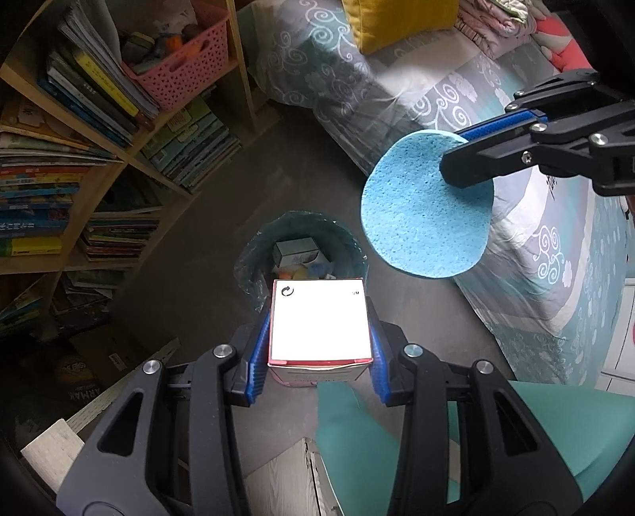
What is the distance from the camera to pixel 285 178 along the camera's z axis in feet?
2.41

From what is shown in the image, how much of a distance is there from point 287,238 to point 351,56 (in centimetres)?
45.3

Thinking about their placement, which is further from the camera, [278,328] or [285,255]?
[285,255]

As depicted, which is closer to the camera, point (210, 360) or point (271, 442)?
point (210, 360)

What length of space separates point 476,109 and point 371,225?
1.393ft

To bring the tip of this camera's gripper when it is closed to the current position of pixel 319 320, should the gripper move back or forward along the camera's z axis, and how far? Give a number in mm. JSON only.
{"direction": "back", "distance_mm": 39}

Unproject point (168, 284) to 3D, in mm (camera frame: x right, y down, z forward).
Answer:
(-484, 111, 674)

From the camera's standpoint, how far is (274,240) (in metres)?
0.58

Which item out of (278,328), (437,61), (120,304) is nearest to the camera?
(278,328)

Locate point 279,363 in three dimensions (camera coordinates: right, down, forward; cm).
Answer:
(-1.4, 4.1, 8.0)

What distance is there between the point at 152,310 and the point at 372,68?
0.88 m

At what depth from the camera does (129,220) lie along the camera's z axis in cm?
52.6

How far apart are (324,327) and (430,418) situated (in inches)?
2.05

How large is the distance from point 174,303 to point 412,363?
793mm

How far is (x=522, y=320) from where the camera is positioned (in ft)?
1.56

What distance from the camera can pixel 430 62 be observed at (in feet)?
1.03

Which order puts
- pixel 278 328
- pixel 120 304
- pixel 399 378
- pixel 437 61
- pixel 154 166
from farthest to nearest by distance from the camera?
pixel 120 304 → pixel 154 166 → pixel 437 61 → pixel 278 328 → pixel 399 378

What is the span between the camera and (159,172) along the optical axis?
0.47m

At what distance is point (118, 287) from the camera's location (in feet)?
2.02

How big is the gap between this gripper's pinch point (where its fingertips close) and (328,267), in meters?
0.54

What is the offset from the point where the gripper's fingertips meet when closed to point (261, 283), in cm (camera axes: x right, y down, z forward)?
(-11.2, 3.1, 33.5)

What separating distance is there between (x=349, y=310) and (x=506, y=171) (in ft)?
0.28

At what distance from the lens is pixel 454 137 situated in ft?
0.28

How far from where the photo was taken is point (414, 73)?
12.40 inches

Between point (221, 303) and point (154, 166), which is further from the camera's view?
point (221, 303)

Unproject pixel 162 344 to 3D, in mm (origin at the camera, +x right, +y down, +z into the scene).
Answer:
(-528, 320, 656)

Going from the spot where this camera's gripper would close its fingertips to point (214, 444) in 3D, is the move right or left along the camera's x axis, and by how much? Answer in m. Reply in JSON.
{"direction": "left", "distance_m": 0.024}
